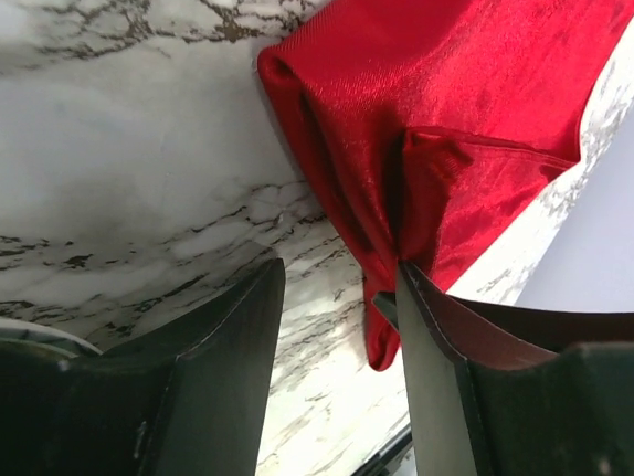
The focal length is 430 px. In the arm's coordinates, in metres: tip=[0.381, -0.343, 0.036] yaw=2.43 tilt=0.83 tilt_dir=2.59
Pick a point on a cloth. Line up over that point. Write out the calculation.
Cloth: at (431, 95)
Where the gripper would land: (303, 245)
Offset right in the image ≈ 0.057 m
Offset up in the image ≈ 0.040 m
Image right, in the arm's axes = (cos(yaw), sin(yaw)) = (cos(2.43), sin(2.43)) = (-0.757, 0.653)
Image up, in the arm's axes = (-sin(yaw), cos(yaw)) = (-0.653, -0.757)
Move = offset right × image right + offset up × image up = 0.057 × (-0.757, 0.653) + 0.040 × (-0.653, -0.757) = (-0.069, 0.007) m
New position = tip + move = (0.381, -0.343) + (-0.069, 0.007) = (0.312, -0.336) m
Length of the move = √((-0.069)² + 0.007²) = 0.069 m
Lined up to begin with (within 0.02 m)? 0.069 ≥ 0.02, so no
